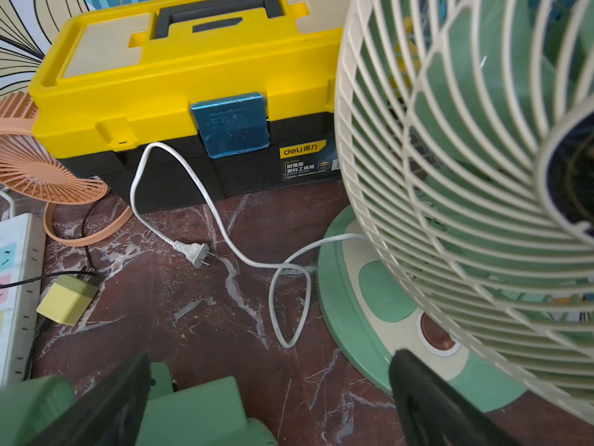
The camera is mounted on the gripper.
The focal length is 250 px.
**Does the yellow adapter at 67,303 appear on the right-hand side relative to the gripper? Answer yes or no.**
no

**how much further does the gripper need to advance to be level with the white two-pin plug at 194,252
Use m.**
0.195m

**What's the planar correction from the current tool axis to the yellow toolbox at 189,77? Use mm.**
left 68mm, up 94mm

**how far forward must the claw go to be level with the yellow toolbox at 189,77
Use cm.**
17.1cm

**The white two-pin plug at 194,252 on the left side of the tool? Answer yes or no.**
yes

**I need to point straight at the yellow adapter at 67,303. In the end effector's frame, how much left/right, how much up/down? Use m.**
left 0.230m, down 0.117m

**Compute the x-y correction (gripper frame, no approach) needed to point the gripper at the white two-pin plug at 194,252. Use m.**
left 0.093m, down 0.082m

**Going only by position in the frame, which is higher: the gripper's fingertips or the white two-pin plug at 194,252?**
the white two-pin plug at 194,252

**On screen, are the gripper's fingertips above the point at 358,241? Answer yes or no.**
no

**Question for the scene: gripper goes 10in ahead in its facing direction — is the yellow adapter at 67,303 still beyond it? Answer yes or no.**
no

